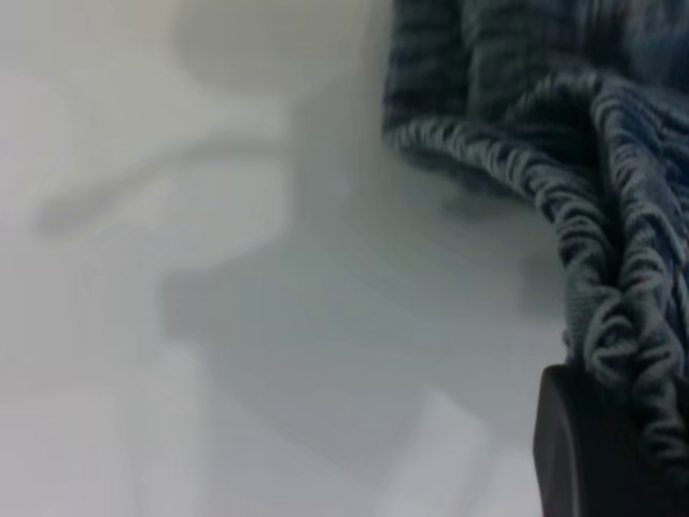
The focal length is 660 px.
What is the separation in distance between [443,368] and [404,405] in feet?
0.054

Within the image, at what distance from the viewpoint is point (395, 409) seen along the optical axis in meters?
0.202

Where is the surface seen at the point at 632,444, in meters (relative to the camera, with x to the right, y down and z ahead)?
(0.041, 0.026, 0.098)

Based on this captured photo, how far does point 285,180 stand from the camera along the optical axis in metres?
0.192

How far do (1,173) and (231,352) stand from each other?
8.0 centimetres

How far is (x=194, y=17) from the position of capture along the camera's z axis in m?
0.186

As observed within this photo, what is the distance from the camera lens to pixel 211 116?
0.615 feet

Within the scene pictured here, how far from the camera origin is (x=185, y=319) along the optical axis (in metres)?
0.193

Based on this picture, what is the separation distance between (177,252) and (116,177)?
2.7cm

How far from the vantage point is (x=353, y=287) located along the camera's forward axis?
197mm

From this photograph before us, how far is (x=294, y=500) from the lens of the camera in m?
0.198

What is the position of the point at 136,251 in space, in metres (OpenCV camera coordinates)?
(-0.062, -0.004, 0.189)

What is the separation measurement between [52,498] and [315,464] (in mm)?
75

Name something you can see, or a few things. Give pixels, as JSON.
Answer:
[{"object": "waistband", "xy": [619, 248]}]

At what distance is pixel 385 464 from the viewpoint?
20.4 centimetres
